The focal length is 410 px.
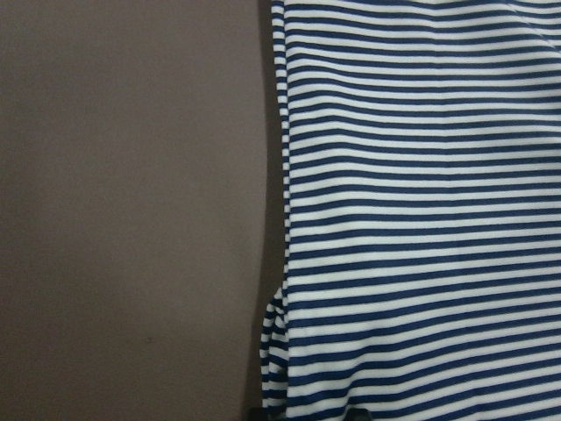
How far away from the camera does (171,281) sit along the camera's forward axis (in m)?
0.174

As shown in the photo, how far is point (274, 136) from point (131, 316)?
102 mm

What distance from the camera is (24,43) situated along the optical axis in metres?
0.180

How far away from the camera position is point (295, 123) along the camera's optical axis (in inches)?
7.66

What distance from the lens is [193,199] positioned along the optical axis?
18.2 cm

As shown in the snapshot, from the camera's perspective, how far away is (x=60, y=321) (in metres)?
0.163

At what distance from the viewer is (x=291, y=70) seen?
201mm

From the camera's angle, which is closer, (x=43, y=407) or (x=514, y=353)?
(x=43, y=407)

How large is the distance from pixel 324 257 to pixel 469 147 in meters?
0.099

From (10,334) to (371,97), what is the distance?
0.192 metres

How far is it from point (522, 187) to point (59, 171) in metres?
0.221

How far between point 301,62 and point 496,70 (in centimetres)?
10.8

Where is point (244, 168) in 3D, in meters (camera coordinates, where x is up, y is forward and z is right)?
(0.020, 0.188, -0.017)

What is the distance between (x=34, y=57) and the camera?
18.0 centimetres

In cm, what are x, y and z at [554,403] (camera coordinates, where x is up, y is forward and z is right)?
(-8.6, 18.4, 12.4)

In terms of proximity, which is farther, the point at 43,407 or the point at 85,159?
the point at 85,159

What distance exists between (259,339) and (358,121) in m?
0.113

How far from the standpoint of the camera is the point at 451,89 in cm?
21.5

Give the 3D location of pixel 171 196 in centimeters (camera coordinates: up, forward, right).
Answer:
(0.7, 18.0, -4.8)

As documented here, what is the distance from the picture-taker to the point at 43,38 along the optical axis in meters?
0.183
